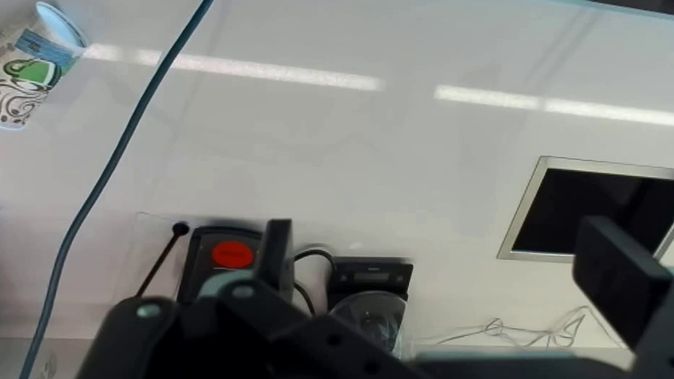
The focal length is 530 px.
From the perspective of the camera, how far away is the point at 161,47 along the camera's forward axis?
589 mm

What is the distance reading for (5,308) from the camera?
0.78 meters

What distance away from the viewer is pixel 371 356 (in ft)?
0.29

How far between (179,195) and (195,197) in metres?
0.02

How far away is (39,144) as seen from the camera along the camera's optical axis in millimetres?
638

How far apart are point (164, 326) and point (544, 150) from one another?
71.1 cm

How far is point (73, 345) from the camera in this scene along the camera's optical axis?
2.666 feet

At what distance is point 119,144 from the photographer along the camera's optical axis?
54.1cm

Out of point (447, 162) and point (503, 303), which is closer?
point (447, 162)

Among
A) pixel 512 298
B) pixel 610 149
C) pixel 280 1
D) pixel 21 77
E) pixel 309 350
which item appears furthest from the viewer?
pixel 512 298

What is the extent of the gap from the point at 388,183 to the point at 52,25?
439 millimetres

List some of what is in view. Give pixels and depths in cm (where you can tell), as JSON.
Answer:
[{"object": "tabletop", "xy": [320, 143], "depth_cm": 68.3}, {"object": "cable", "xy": [165, 62]}]

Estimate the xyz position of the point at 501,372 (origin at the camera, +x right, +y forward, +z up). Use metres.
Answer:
(0.029, 0.093, -0.032)

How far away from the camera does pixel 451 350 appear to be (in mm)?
954

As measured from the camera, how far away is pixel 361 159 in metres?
0.70

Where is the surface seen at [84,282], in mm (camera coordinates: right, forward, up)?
(-365, 769, -135)

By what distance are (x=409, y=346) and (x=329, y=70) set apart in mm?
537

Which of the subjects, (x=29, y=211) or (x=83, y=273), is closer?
(x=29, y=211)
